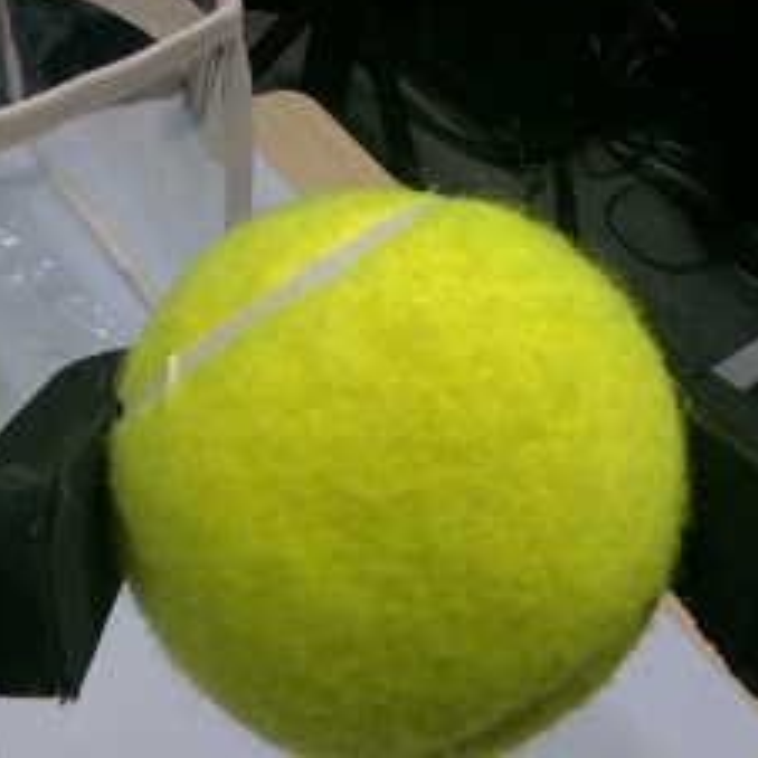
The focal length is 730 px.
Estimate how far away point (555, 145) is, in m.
1.63
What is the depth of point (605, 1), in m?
1.38
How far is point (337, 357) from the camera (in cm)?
6.8
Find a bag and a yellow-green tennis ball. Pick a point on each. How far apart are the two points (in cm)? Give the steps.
Bag: pixel (15, 219), depth ≈ 43.3 cm
Yellow-green tennis ball: pixel (400, 430), depth ≈ 6.6 cm
Offset in the image plane ≈ 20.7 cm
Depth offset = 43.3 − 6.6 = 36.7 cm
Straight-line distance = √(offset in the image plane² + depth offset²) = √(20.7² + 36.7²) = 42.1 cm
